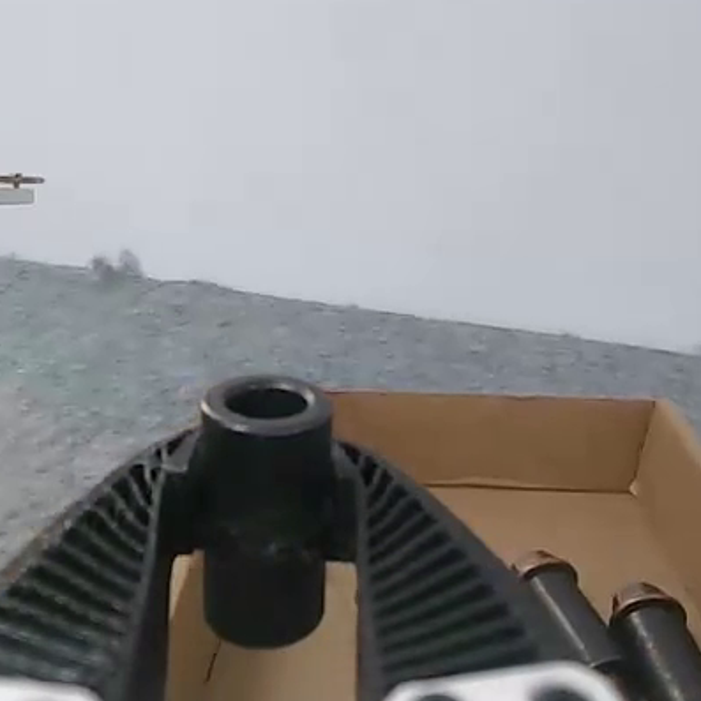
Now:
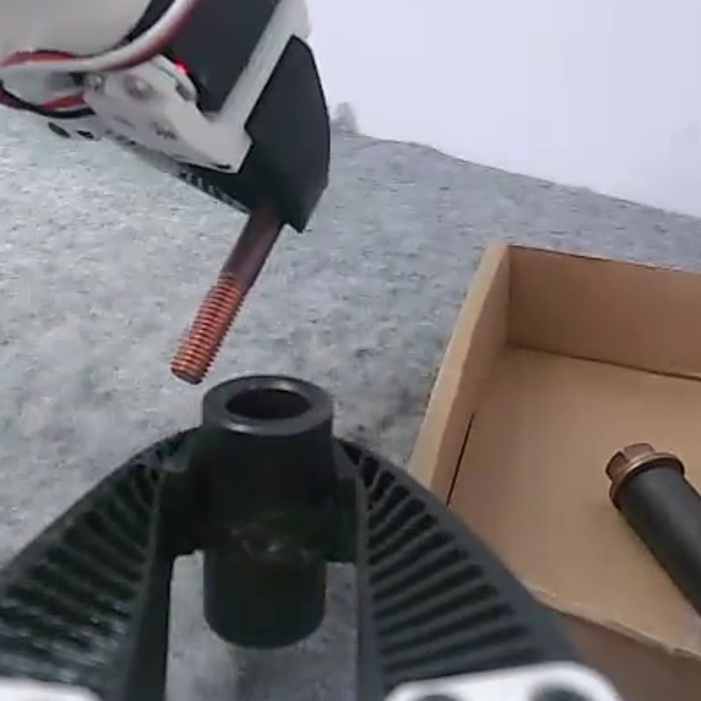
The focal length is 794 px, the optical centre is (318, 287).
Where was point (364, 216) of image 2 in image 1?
[145, 366]
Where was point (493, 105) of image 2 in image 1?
[264, 238]
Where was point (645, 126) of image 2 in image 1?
[395, 245]
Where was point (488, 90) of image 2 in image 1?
[257, 225]
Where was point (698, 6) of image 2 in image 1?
[416, 141]
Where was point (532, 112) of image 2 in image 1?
[298, 241]
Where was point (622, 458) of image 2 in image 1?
hidden
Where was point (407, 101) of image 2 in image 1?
[185, 241]
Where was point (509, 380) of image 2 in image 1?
hidden
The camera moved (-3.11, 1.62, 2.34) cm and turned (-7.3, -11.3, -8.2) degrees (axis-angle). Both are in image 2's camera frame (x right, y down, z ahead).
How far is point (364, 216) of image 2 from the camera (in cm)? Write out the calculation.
In image 1: (145, 366)
Lens distortion: small
With the camera's turn undone = (145, 366) rotated by (7.3, 11.3, 8.2) degrees = (302, 250)
Shift in x = 302 - 364 = -62 px
Pixels from centre = 302 - 318 = -16 px
Depth = (focal length * move right - pixels from centre * move ahead) / shift = (794 * (-3.11) - (-16) * 2.34) / (-62) = (-2469.34 - (-37.44)) / (-62) = -2431.9 / (-62) = 39.2 cm
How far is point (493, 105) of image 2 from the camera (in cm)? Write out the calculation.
In image 1: (264, 238)
Lens distortion: small
With the camera's turn undone = (264, 238) rotated by (7.3, 11.3, 8.2) degrees = (437, 138)
Shift in x = 437 - 493 = -56 px
Pixels from centre = 437 - 318 = 119 px
Depth = (focal length * move right - pixels from centre * move ahead) / shift = (794 * (-3.11) - 119 * 2.34) / (-56) = (-2469.34 - 278.46) / (-56) = -2747.8 / (-56) = 49.1 cm
